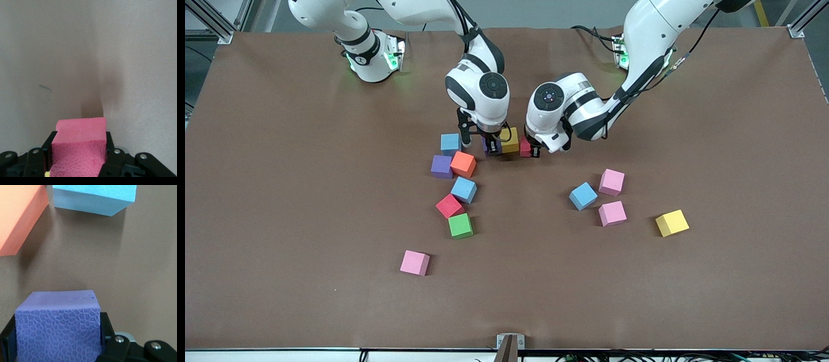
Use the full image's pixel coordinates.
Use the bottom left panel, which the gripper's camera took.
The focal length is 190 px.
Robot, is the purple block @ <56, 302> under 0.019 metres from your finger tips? No
